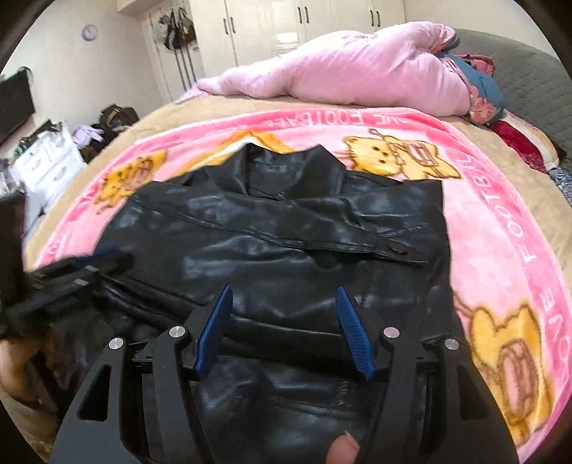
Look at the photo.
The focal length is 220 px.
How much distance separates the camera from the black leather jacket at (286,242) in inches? In camera coordinates, the black leather jacket at (286,242) has a depth of 7.6 inches.
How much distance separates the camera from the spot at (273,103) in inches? In camera coordinates, the spot at (273,103) has a depth of 28.6 inches.
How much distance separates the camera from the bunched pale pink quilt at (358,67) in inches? In camera coordinates, the bunched pale pink quilt at (358,67) has a depth of 19.2 inches.
